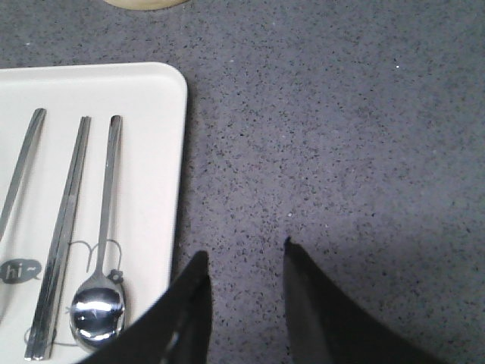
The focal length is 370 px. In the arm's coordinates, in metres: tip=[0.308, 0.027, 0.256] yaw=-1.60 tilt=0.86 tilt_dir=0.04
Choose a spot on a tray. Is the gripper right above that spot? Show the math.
Tray: at (147, 92)
Spot straight below the gripper: (268, 327)
Error right in the image: about -0.098 m
Error up in the image: about 0.194 m
Image right, in the arm's axes = (cos(yaw), sin(yaw)) = (cos(-1.60), sin(-1.60)) = (-0.029, -1.000)
Image up, in the arm's axes = (-sin(yaw), cos(yaw)) = (1.000, -0.029)
Move = error right * image right + error up * image up = -0.098 * (-0.029, -1.000) + 0.194 * (1.000, -0.029) = (0.197, 0.092) m
Target = tip + move = (0.308, 0.027) + (0.197, 0.092) = (0.505, 0.119) m
Distance to move = sqrt(0.197^2 + 0.092^2) = 0.217 m
Lined up (within 0.02 m)? 0.217 >= 0.02, so no
